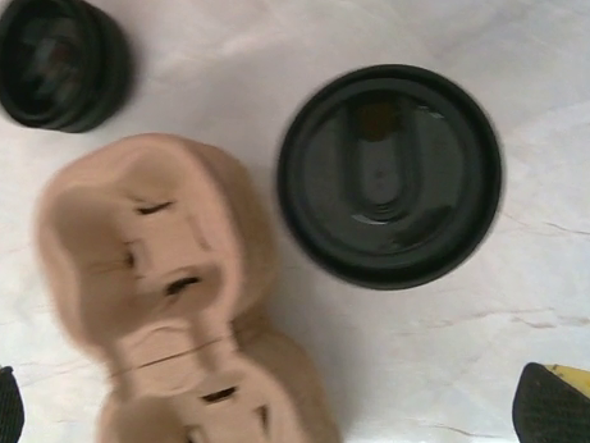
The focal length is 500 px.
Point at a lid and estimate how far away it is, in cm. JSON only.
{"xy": [388, 182], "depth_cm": 18.9}
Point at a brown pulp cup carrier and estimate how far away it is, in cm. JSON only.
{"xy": [155, 237], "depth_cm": 28.6}
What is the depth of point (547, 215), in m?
0.28
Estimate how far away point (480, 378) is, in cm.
28.3
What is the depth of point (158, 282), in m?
0.28
